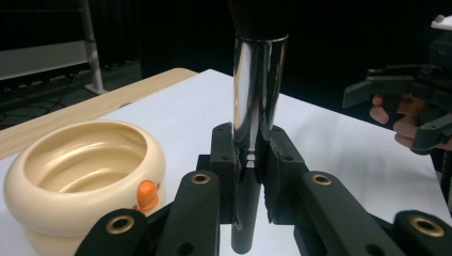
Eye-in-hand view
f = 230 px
Ignore everything else; how wide is the shiny metal ferrule?
It measures about 0.014 m.

